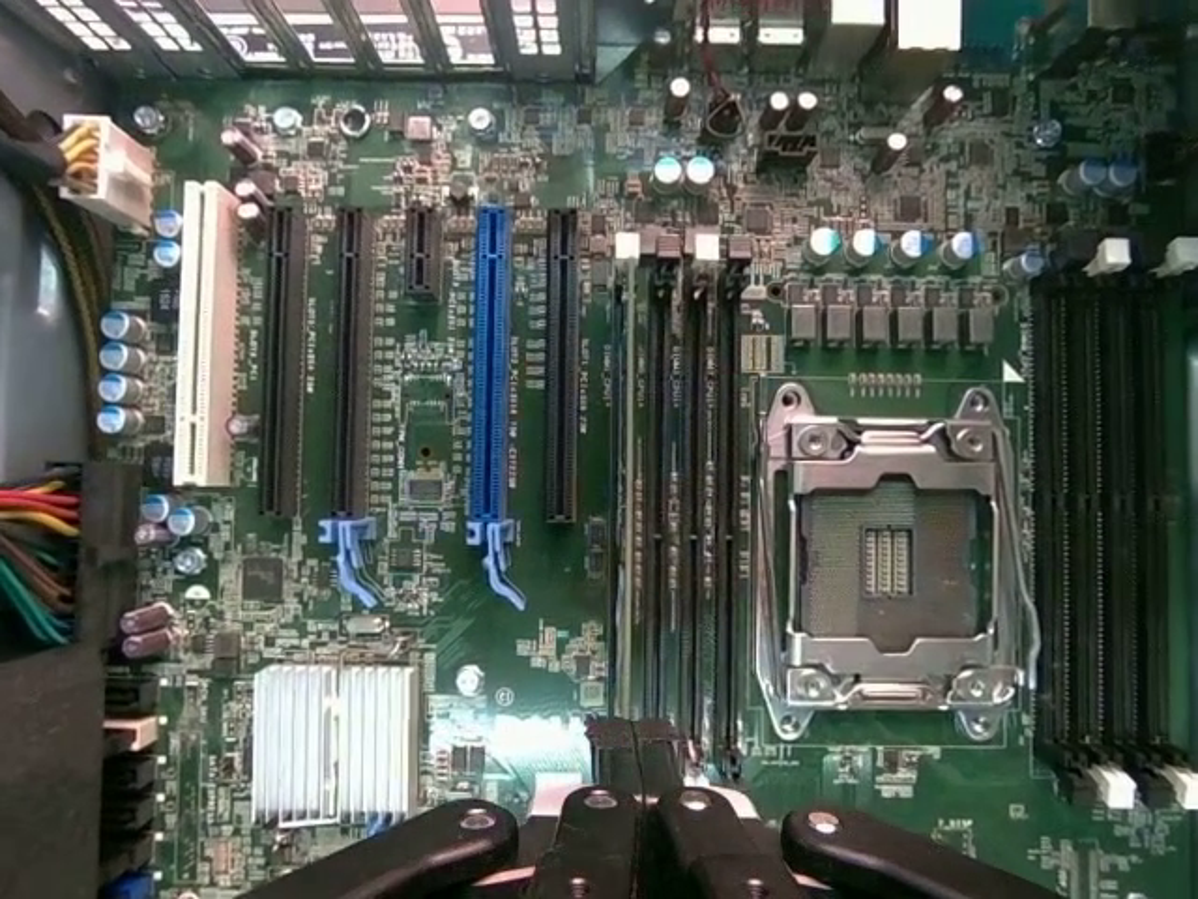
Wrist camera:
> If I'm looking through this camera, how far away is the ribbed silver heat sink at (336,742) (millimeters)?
Roughly 205 mm
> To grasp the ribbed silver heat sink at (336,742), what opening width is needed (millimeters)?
Roughly 45 mm
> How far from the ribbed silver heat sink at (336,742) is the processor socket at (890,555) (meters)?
Roughly 0.167 m
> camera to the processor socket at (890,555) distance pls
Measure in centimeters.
Roughly 21.5 cm
